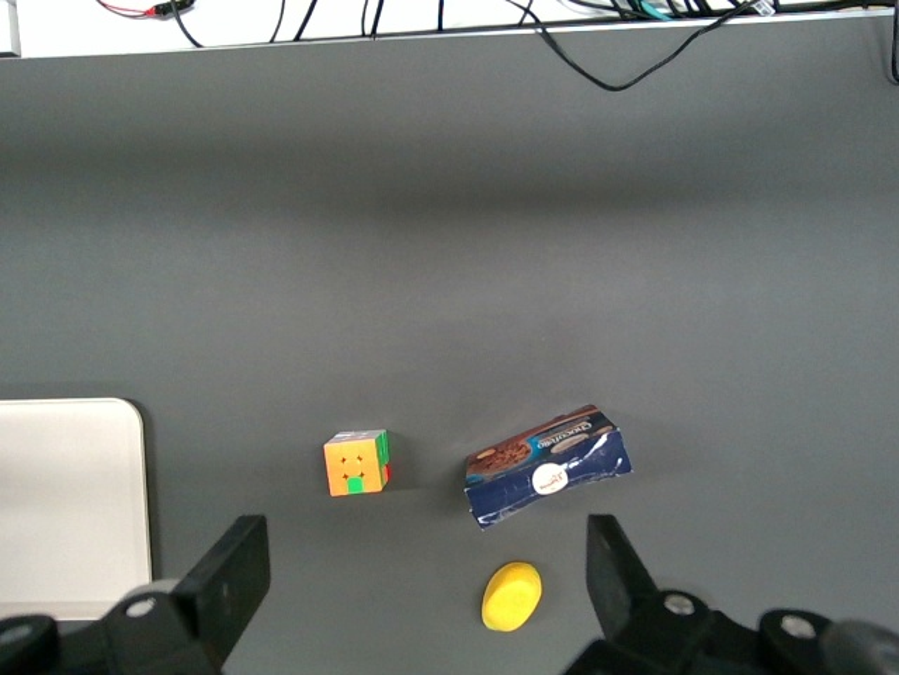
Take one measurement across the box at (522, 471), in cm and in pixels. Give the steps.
True size ≈ 15.8 cm
Endpoints: (467, 493), (620, 433)
Size in pixels = √((620 − 467)² + (493 − 433)²) = 164 px
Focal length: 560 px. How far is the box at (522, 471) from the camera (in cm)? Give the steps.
Depth = focal length × true size ÷ size in pixels = 560 × 15.8 ÷ 164 = 54.0 cm
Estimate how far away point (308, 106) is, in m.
0.614
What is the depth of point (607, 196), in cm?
61.2
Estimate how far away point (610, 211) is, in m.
0.613
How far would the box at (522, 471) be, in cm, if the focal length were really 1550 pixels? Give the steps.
Depth = focal length × true size ÷ size in pixels = 1550 × 15.8 ÷ 164 = 149.3 cm
